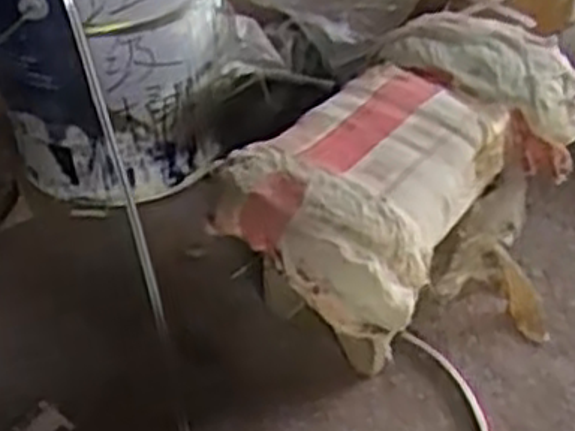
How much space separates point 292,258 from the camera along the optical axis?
0.809 meters

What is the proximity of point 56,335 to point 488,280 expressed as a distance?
0.445 meters

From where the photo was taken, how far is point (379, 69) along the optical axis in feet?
3.153

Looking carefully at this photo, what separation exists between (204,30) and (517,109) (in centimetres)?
35.2

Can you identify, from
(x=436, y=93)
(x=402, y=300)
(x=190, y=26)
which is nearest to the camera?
(x=402, y=300)

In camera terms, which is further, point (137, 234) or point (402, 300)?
point (137, 234)

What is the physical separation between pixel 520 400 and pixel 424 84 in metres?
0.304

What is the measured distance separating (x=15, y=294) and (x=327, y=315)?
417mm

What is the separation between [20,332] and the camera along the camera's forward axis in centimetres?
102.5

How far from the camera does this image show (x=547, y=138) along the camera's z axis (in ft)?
3.032

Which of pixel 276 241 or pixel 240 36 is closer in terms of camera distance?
pixel 276 241

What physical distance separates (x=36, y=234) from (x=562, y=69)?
1.954 feet

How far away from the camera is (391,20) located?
3.555ft

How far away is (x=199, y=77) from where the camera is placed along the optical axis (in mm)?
1076

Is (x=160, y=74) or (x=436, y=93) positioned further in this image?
(x=160, y=74)

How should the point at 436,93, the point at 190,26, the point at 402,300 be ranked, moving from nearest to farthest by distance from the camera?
the point at 402,300, the point at 436,93, the point at 190,26

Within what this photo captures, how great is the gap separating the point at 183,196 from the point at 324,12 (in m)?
0.262

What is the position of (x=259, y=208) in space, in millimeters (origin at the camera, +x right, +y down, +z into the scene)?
(-24, -6, 846)

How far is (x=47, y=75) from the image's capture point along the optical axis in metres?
1.021

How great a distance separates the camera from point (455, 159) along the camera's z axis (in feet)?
2.843

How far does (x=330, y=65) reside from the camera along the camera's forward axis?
108.1 cm

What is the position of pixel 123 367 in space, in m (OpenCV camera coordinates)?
(-0.163, 0.151, 0.989)

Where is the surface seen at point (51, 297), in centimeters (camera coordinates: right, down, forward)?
(-25.1, 8.7, 105.4)
